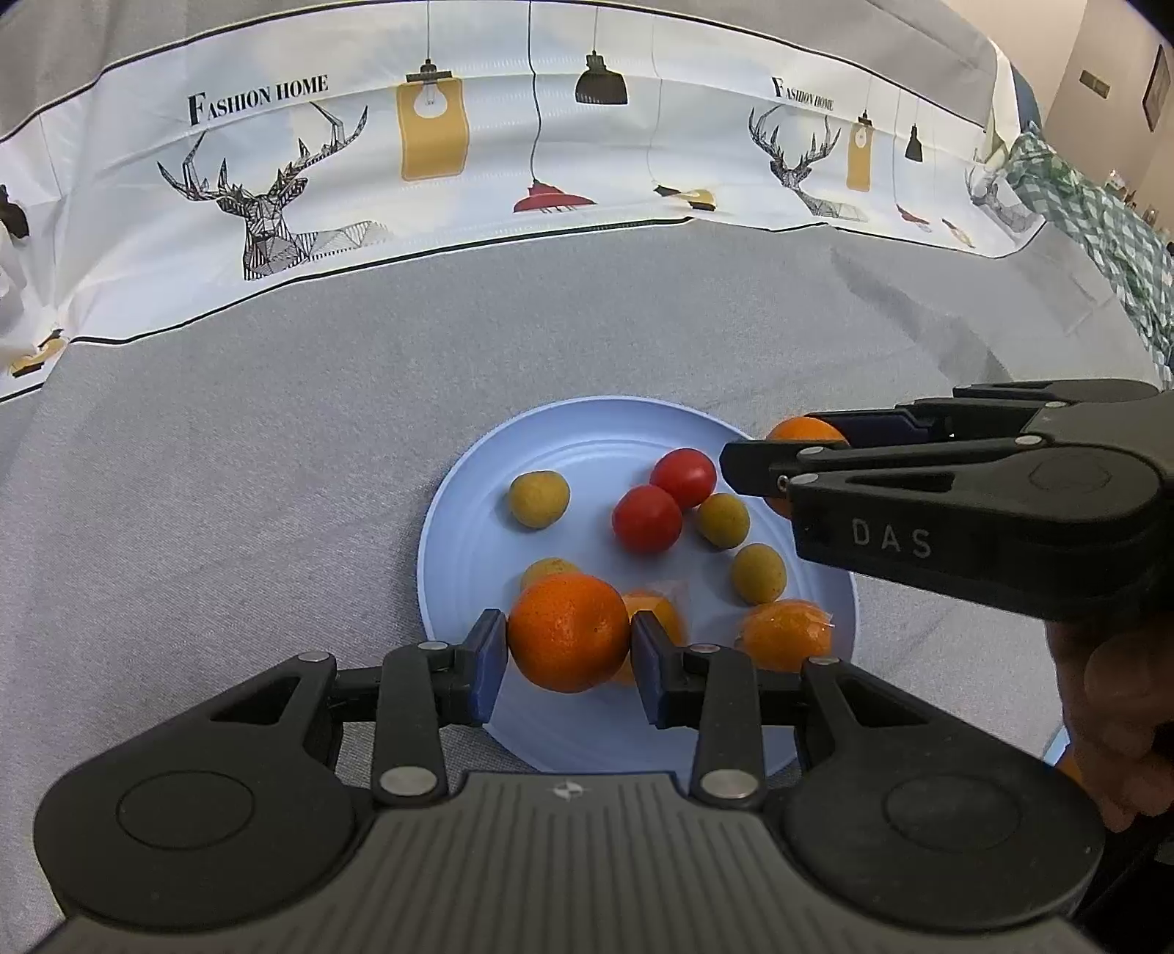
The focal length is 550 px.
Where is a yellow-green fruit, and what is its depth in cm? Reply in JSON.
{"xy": [540, 500], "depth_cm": 24.8}
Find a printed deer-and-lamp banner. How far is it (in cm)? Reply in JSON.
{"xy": [514, 140], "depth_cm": 44.0}
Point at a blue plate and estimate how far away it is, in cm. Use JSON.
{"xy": [456, 529], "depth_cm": 23.9}
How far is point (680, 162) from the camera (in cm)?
52.8
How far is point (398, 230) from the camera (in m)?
0.40
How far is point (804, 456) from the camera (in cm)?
14.2
